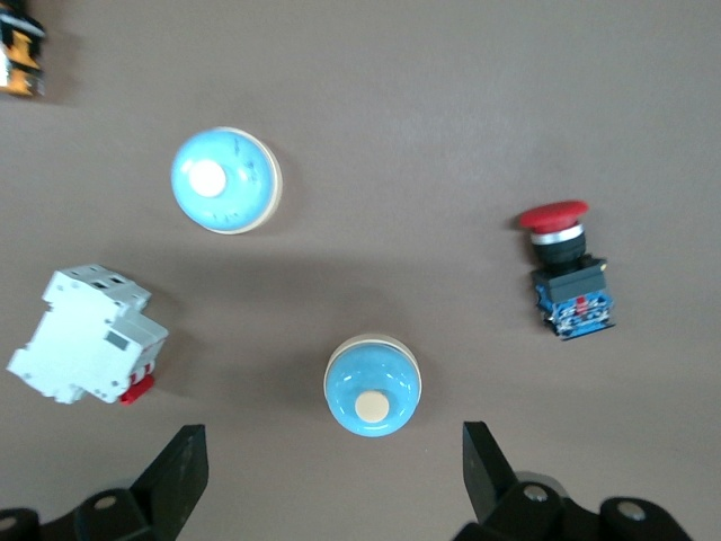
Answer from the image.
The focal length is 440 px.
the white breaker at x=94, y=344 left/right of gripper: left
offset from gripper axis to the red-capped push button at x=557, y=216 (centimetres): right: 12.0 / up: 8.1
the red-capped push button at x=557, y=216 along-axis offset from fingertips (centimetres): 8.8
the white breaker at x=94, y=344 forward separation from fingertips along the gripper's axis (centimetres): 9.9
wrist-cam vertical offset from the gripper axis to the white breaker at x=94, y=344 (centimetres): up: 0.5
